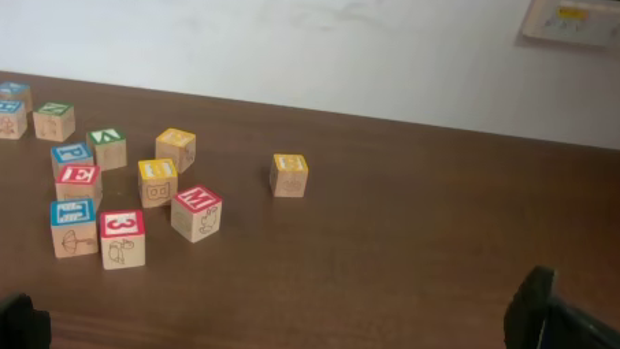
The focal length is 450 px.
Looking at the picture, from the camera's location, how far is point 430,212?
1.521ft

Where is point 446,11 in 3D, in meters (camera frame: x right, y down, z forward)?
(0.170, -0.205, 0.573)

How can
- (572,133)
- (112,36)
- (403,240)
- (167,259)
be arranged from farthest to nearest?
(572,133) > (112,36) > (403,240) > (167,259)

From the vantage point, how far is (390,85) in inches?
24.48

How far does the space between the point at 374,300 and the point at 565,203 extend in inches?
12.29

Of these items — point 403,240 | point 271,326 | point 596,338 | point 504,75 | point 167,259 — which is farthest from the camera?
point 504,75

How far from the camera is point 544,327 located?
0.088m

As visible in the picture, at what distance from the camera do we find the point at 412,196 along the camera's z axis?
1.585 ft

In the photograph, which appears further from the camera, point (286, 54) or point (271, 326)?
point (286, 54)

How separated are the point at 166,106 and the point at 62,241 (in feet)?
0.950

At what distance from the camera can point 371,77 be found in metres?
0.613

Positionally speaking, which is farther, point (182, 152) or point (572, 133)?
point (572, 133)

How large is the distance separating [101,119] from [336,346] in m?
0.371

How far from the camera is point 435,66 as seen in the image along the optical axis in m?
0.612

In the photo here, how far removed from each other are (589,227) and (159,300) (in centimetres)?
44.0

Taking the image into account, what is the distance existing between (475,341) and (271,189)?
0.215m

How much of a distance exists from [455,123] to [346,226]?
324 millimetres

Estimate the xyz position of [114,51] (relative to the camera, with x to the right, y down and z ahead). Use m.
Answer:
(-0.261, -0.165, 0.561)

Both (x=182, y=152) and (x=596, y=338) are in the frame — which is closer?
(x=596, y=338)

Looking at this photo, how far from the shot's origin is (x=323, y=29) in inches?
22.51

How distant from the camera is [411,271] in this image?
1.252 feet

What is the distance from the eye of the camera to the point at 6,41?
54.0cm

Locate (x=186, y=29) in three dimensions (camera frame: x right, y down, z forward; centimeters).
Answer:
(-16.0, -18.8, 55.5)
